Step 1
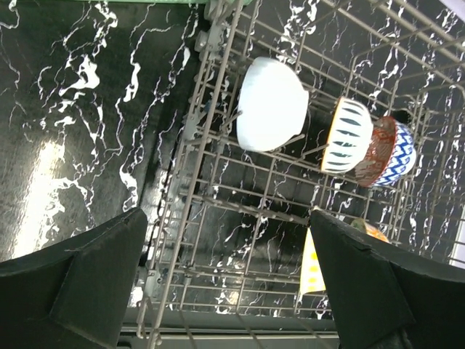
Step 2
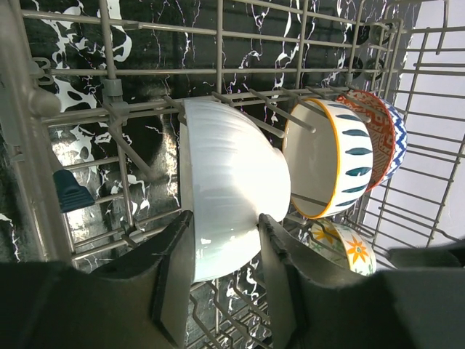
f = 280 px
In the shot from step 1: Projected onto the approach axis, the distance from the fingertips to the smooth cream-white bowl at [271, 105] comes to 18.5 centimetres.
